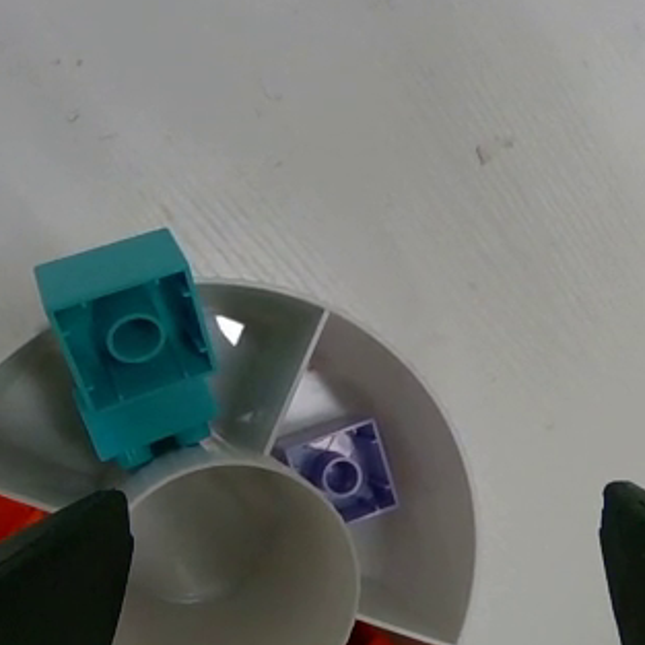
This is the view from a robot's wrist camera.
1. Would the teal lego go between two walls 1.4 cm apart? Return a boolean.
false
2. Quick one: the teal lego or the small purple brick, which is farther out from the camera?
the small purple brick
3. Distance between the small purple brick @ (341, 458) and the teal lego @ (122, 303) please
approximately 9.9 cm
